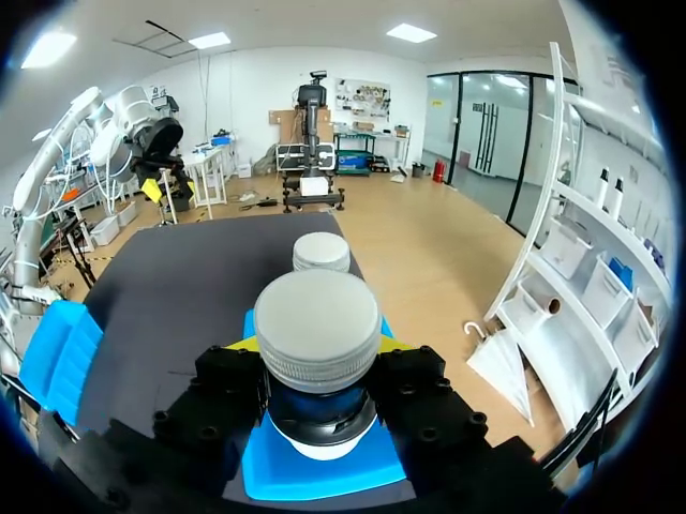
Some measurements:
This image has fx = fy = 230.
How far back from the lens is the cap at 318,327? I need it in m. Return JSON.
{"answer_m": 0.07}
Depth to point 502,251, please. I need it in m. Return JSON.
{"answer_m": 1.95}
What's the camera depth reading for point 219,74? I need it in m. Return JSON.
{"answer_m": 2.73}
